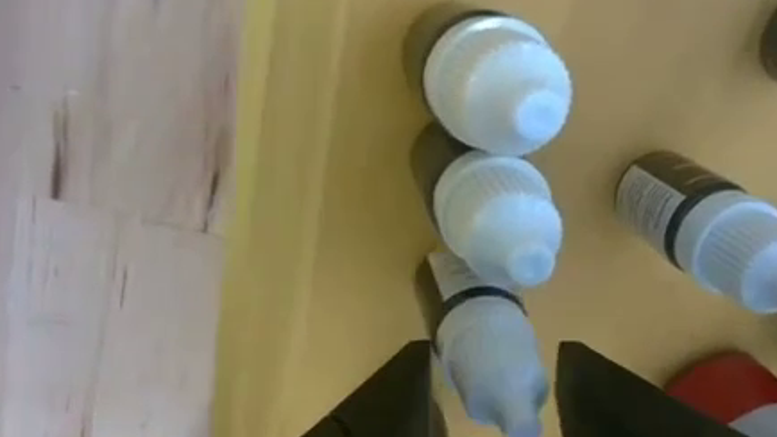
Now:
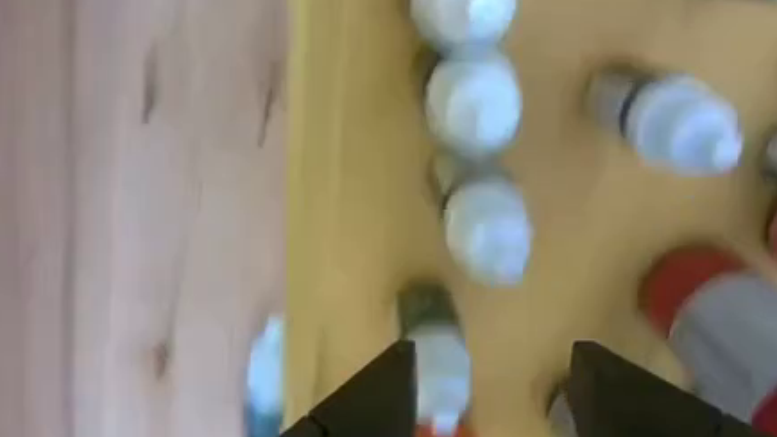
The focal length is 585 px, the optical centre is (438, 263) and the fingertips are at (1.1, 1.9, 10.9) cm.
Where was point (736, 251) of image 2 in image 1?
[768, 364]
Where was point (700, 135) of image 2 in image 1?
out of view
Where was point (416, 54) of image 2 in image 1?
[421, 132]
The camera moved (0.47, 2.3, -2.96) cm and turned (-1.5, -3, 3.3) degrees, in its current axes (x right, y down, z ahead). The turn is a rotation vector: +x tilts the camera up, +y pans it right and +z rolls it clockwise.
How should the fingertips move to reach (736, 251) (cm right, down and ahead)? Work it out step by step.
Same point in image 1: (768, 364)
Lens distortion: small
Corrected for the turn = (768, 364) rotated by (1.5, 3, -3.3) degrees = (813, 331)
Parallax in y = 331 - 251 = 80 px
Pixels from centre = 331 - 263 = 68 px
Depth = (focal length × move down - pixels from centre × move ahead) / parallax = (585 × 2.3 - 68 × (-2.96)) / 80 = (1345.5 - (-201.28)) / 80 = 1546.78 / 80 = 19.3 cm
Right of the camera = (x - centre x) × depth / focal length = (736 - 438) × 19.3 / 585 = 9.8 cm
Down from the camera = (y - centre y) × depth / focal length = (251 - 263) × 19.3 / 585 = -0.4 cm
From the fingertips = (right, down, depth) - fingertips = (9.8, -0.4, 19.3) - (1.1, 1.9, 10.9) = (8.7, -2.3, 8.4) cm
Between the fingers? no
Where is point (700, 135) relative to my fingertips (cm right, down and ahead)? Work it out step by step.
Same point in image 1: out of view, so can't triangulate
Depth by eye ≈ 12.6 cm
Right of the camera = (x - centre x) × depth / focal length = (700 - 438) × 12.6 / 585 = 5.6 cm
Down from the camera = (y - centre y) × depth / focal length = (135 - 263) × 12.6 / 585 = -2.8 cm
From the fingertips = (right, down, depth) - fingertips = (5.6, -2.8, 12.6) - (1.1, 1.9, 10.9) = (4.5, -4.7, 1.7) cm
Between the fingers? no
